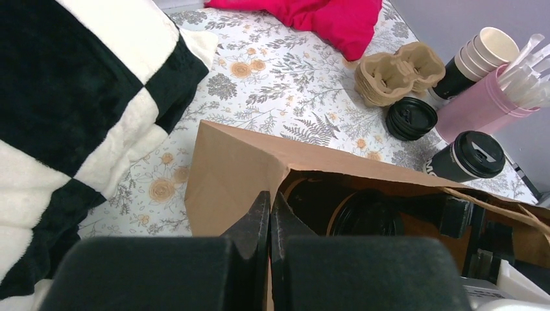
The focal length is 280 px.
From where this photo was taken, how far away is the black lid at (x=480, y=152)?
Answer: 19.0 inches
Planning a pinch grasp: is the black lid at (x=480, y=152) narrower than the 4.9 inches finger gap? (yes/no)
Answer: Yes
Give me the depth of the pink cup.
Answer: 21.1 inches
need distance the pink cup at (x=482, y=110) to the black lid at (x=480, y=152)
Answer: 4.3 inches
